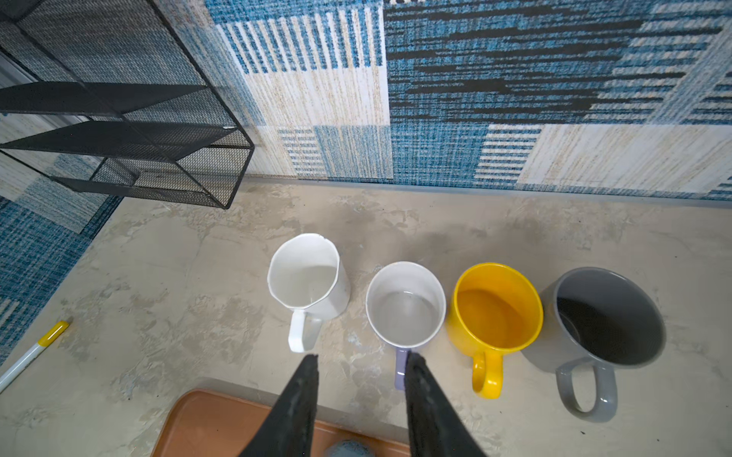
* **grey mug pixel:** (606, 316)
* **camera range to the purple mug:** 35 centimetres
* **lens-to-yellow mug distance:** 33 centimetres
